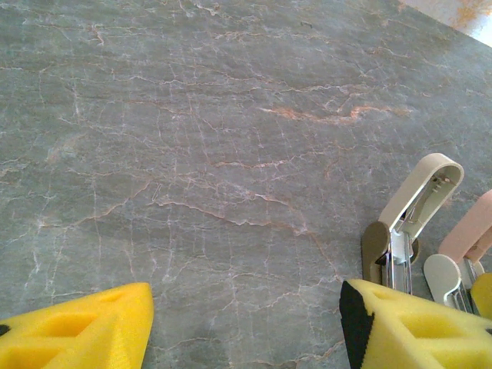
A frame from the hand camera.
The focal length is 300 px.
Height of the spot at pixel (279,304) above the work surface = 0mm
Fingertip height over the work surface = 77mm
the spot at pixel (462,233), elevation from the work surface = 37mm
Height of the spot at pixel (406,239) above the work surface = 22mm
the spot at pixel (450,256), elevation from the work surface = 24mm
